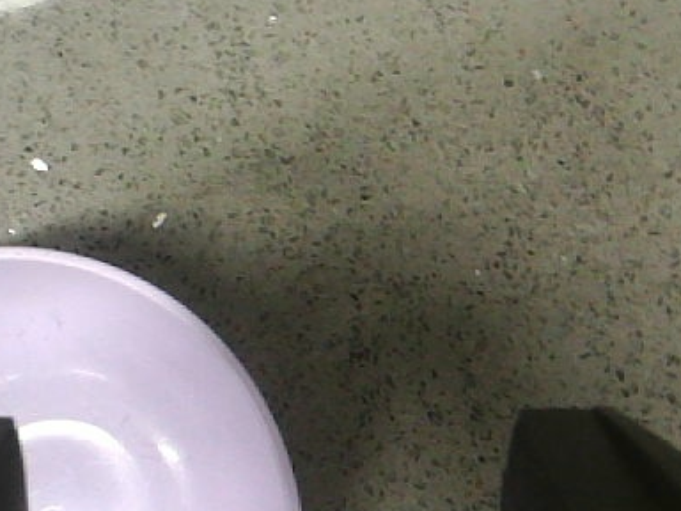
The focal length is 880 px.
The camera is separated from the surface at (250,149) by 26.7 centimetres.
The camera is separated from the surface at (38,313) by 21.7 centimetres.
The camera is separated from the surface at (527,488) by 10.6 centimetres.
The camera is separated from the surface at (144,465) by 23.3 centimetres.
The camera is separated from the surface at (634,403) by 26.2 centimetres.
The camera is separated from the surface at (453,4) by 28.0 centimetres.
